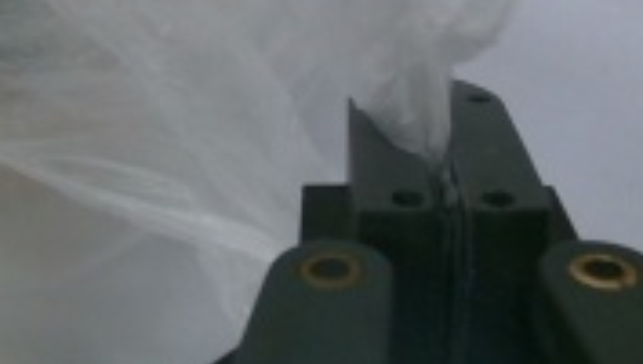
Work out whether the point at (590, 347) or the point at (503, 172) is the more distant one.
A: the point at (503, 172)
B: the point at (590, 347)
A

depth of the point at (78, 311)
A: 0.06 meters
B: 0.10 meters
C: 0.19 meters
C

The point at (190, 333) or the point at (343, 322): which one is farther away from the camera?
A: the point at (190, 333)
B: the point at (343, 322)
A

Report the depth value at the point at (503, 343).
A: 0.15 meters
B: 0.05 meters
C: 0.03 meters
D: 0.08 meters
D

